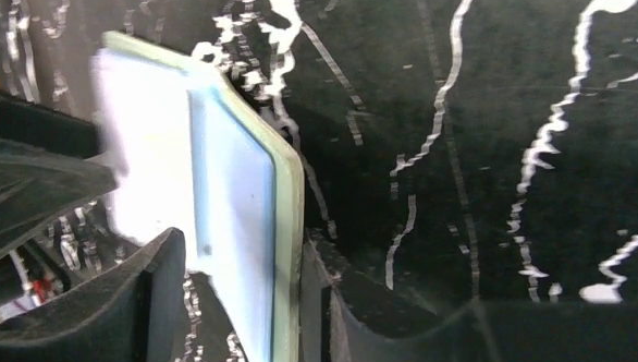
| deeper of the surface at 421,73 and the surface at 97,145 | The surface at 97,145 |
| camera depth of the surface at 38,7 | 26.2 centimeters |
| distance from camera to the surface at 196,136 | 17.6 centimeters |
| the surface at 22,170 distance from the surface at 196,136 | 7.3 centimeters |
| camera-to-surface at 358,201 distance | 15.7 centimeters |
| range the surface at 97,145 to the surface at 421,73 | 16.6 centimeters |
| the surface at 38,7–the surface at 358,201 distance | 23.5 centimeters |
